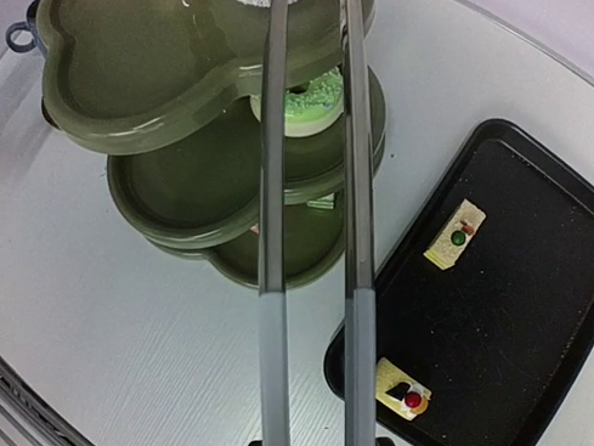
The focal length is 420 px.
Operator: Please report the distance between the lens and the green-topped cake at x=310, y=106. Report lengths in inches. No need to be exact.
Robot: 11 in.
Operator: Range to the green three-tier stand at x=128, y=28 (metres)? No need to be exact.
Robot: 0.20 m.
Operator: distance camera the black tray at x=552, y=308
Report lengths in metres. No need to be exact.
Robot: 0.39 m.
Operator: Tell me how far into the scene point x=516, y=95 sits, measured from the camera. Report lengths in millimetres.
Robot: 445 mm.
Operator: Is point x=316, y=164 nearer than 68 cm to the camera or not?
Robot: Yes.
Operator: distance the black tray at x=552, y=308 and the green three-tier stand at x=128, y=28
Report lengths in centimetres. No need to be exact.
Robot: 46 cm.
